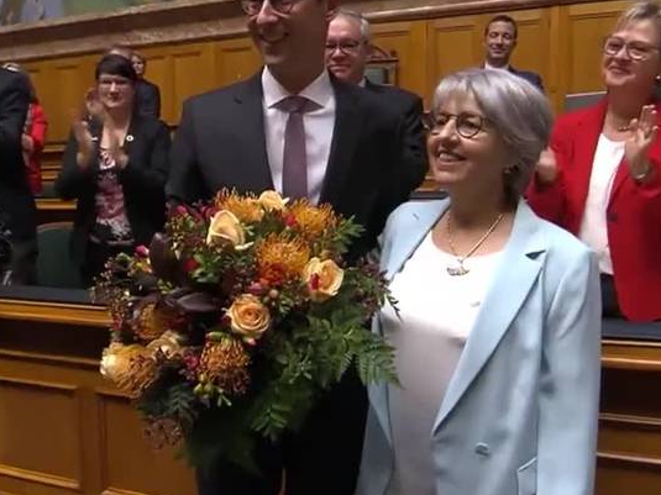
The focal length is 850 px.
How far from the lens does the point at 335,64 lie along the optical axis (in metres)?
2.48

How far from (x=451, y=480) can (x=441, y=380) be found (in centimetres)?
15

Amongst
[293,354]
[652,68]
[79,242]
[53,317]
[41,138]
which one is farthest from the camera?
[41,138]

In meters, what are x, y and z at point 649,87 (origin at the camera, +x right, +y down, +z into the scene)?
(0.69, -0.35, 1.91)

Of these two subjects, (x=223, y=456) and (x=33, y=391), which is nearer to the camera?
(x=223, y=456)

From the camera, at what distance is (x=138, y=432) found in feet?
7.39

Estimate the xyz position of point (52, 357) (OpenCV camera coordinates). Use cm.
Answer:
(-77, 30, 232)

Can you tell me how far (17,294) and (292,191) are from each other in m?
1.19

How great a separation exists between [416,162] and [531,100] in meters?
0.36

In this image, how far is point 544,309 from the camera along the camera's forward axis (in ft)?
4.27

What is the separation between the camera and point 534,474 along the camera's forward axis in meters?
1.32

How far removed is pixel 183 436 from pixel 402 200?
0.67m

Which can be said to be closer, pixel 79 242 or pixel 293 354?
pixel 293 354

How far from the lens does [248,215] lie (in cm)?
122

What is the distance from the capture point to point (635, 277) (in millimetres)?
1911

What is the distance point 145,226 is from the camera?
9.08ft

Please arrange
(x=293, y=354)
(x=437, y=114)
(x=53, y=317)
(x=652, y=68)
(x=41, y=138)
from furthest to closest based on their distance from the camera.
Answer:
(x=41, y=138) → (x=53, y=317) → (x=652, y=68) → (x=437, y=114) → (x=293, y=354)

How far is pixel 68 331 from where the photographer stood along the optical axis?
228 centimetres

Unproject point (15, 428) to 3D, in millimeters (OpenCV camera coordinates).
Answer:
(-917, 529, 2435)

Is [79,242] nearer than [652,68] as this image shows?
No

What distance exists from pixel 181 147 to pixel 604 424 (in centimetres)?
104

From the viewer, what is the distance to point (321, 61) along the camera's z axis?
1538mm

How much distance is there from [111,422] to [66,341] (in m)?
0.25
